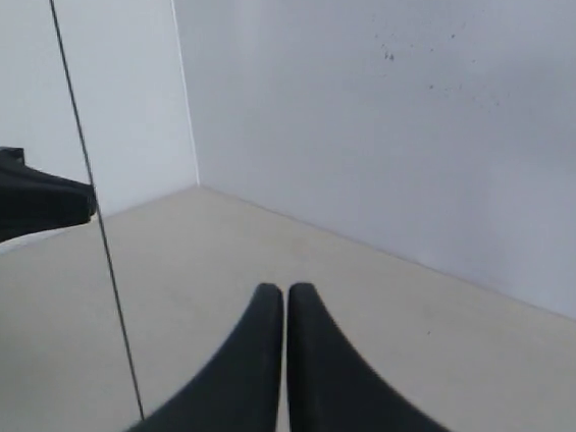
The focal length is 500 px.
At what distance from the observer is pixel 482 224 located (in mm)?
710

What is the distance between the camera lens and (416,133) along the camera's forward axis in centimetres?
73.4

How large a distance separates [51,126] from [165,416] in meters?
0.93

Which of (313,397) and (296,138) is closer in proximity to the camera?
(313,397)

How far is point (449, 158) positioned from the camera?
71.1 cm

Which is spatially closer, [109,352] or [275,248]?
[109,352]

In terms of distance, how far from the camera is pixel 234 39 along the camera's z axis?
0.93 metres

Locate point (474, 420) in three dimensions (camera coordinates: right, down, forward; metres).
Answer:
(0.184, 0.201, 0.513)

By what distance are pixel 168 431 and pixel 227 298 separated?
2.240 feet

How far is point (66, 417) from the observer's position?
1.788 feet

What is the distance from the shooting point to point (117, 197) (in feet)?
3.36

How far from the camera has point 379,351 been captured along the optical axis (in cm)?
61.1

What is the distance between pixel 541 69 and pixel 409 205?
27.3cm

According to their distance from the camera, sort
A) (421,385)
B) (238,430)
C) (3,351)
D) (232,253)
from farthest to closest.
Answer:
(232,253) > (3,351) > (421,385) > (238,430)

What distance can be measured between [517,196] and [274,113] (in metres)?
0.45

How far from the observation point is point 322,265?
80.8 cm

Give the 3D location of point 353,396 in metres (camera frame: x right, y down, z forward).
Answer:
(0.009, 0.025, 0.073)

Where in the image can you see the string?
(108,256)
